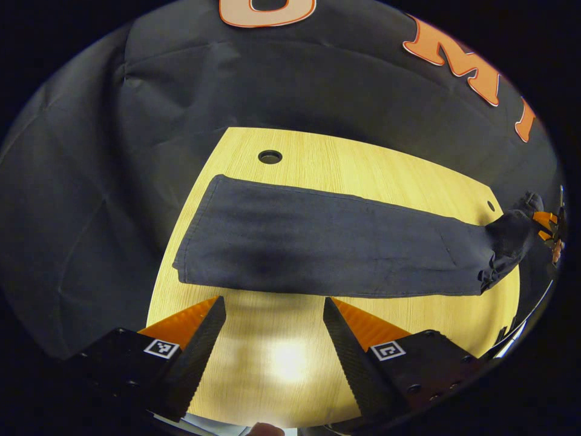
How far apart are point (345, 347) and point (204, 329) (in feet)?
0.276

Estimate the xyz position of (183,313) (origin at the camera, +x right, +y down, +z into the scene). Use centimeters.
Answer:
(-6.9, 7.1, 9.7)

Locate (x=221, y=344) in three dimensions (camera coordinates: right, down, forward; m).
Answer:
(-0.085, 0.184, 0.186)

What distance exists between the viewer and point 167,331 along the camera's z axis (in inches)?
2.90

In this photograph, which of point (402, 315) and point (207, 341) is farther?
point (402, 315)

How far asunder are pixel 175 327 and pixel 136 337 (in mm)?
28

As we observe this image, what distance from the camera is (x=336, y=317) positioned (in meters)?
0.118

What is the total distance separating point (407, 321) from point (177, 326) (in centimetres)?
30.2

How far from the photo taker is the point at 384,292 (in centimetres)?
24.3

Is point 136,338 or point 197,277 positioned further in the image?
point 197,277

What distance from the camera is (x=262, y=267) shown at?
0.251 m

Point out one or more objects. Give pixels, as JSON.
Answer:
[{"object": "wooden desk", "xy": [373, 170]}, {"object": "jeans", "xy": [324, 245]}]

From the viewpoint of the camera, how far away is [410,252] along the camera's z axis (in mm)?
283

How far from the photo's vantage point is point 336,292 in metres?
0.239

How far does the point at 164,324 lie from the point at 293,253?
202 millimetres

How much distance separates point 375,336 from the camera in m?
0.082

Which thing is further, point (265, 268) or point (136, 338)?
point (265, 268)

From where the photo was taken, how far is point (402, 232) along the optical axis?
0.304m
